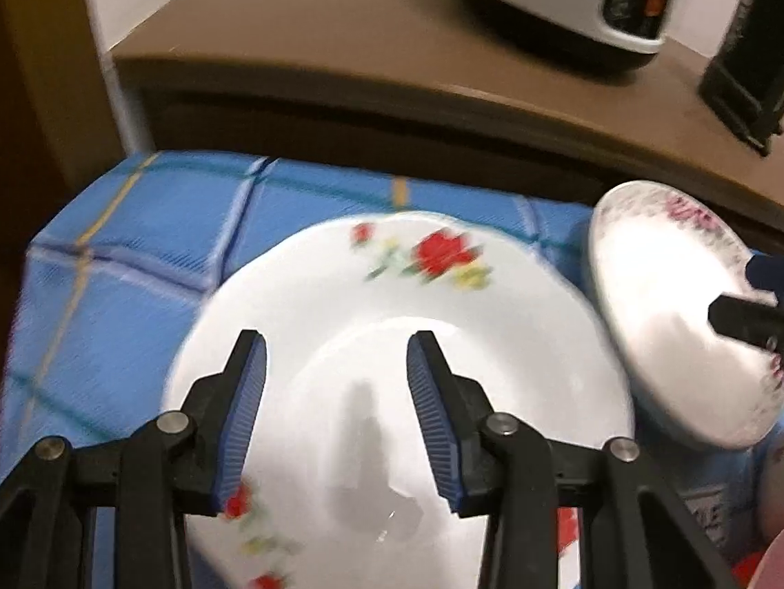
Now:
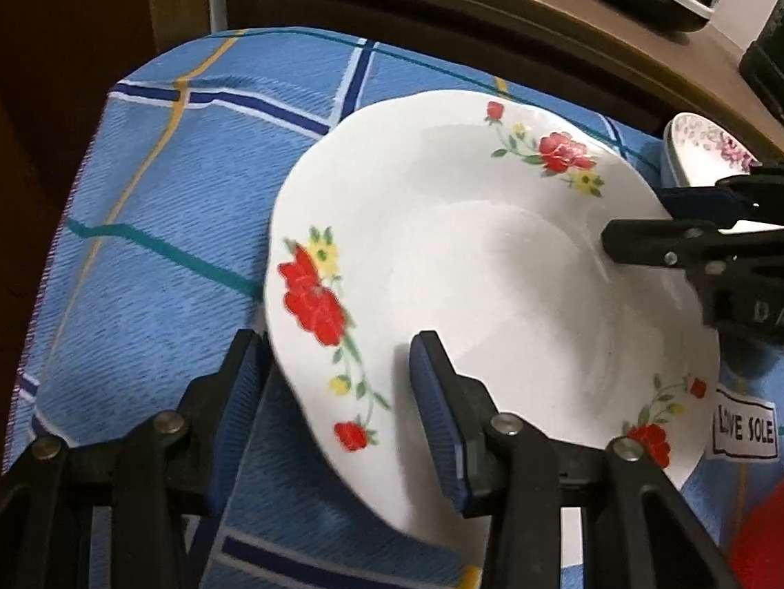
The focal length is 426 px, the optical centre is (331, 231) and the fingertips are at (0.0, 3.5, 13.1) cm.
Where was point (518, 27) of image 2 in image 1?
[426, 117]
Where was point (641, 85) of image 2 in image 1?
[571, 154]
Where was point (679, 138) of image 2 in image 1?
[612, 216]
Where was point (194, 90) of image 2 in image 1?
[94, 250]
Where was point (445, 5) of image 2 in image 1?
[348, 104]
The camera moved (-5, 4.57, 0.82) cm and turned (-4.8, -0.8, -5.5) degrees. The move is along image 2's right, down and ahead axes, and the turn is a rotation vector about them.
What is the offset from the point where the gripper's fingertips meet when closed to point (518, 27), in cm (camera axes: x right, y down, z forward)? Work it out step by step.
Match in image 1: (426, 117)
Lens distortion: too large to triangulate
Depth by eye ≈ 22.2 cm
Right of the camera ≈ 11.6 cm
Down from the camera ≈ -12.6 cm
Offset = (right, down, depth) − fingertips = (11.6, -12.6, 22.2) − (0.0, 3.5, 13.1) = (11.6, -16.1, 9.1) cm
Between the fingers? no
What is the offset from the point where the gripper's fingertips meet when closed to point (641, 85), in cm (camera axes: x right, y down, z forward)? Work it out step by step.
Match in image 1: (571, 154)
Lens distortion: too large to triangulate
Depth by eye ≈ 21.8 cm
Right of the camera ≈ 21.0 cm
Down from the camera ≈ -9.8 cm
Offset = (right, down, depth) − fingertips = (21.0, -9.8, 21.8) − (0.0, 3.5, 13.1) = (21.0, -13.3, 8.7) cm
Between the fingers? no
